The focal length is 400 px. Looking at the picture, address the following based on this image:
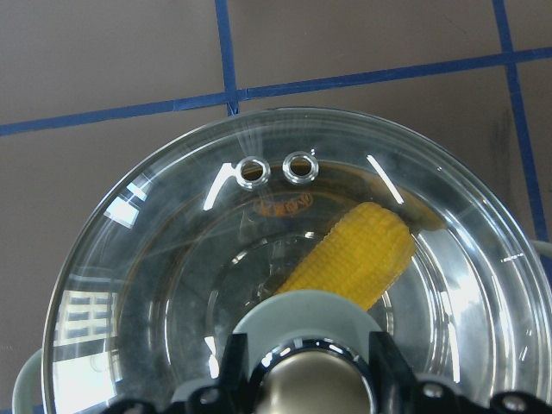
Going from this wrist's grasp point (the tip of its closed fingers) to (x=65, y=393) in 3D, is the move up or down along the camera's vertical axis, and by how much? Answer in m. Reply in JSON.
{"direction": "down", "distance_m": 0.030}

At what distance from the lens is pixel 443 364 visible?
0.256 m

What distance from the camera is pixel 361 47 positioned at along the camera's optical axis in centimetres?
34.5

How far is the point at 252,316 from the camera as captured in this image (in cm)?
16.0

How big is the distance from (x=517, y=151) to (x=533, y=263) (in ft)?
0.595

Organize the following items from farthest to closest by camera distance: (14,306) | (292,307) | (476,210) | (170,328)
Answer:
(14,306) → (170,328) → (476,210) → (292,307)

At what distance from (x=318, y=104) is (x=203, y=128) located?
0.159 metres

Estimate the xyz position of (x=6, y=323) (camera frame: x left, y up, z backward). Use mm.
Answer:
(228, -99, -328)

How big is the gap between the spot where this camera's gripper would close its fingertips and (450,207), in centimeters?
10.9

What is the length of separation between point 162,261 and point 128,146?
141mm

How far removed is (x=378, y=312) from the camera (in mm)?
280

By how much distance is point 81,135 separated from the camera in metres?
0.342

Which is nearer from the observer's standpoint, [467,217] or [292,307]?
[292,307]

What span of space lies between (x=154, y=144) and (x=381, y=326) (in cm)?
23.3

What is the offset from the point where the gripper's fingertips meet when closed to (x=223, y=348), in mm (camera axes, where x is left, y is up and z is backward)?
(51, -39, -116)

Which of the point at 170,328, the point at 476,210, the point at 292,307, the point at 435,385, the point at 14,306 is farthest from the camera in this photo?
the point at 14,306

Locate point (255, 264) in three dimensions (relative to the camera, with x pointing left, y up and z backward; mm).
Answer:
(19, -45, -301)

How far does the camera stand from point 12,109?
0.345 metres

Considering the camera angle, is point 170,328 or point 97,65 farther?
point 97,65

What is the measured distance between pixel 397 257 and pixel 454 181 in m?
0.059

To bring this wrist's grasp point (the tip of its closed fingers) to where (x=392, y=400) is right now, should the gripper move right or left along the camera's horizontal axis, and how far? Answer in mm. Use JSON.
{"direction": "right", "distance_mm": 24}

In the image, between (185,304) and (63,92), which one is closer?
(185,304)

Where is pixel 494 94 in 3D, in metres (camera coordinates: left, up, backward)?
(-0.182, 0.094, -0.340)

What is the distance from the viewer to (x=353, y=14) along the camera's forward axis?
34.7 centimetres

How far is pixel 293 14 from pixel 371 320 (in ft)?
0.940

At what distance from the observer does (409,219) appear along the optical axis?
238mm

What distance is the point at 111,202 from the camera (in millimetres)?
203
